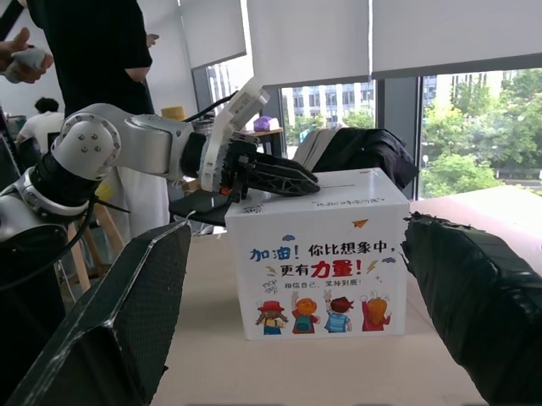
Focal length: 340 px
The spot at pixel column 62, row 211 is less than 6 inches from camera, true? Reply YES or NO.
NO
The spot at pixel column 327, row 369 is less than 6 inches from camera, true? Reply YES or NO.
NO
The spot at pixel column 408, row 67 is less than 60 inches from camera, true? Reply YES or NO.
YES
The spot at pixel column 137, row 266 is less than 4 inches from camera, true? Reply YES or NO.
YES
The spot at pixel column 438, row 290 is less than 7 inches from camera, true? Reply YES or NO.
YES
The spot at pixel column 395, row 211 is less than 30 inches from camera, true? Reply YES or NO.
YES
